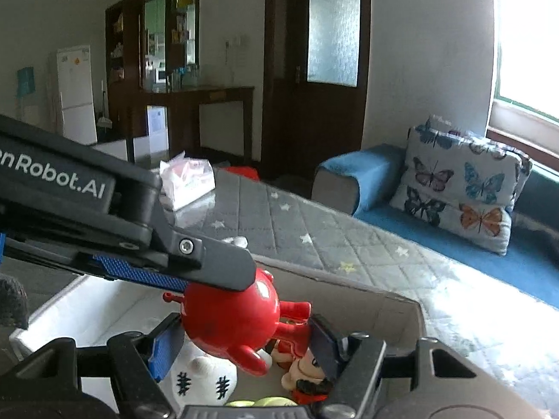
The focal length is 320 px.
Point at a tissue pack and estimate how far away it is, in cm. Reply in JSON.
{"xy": [186, 184], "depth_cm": 55.4}
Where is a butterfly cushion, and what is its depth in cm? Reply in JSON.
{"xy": [458, 187], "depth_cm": 116.2}
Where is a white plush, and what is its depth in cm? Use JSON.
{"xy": [203, 382], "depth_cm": 20.2}
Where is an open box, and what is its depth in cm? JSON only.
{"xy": [373, 293], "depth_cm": 25.3}
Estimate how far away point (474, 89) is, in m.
1.220
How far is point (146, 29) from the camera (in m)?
3.628
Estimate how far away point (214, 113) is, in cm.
278.7
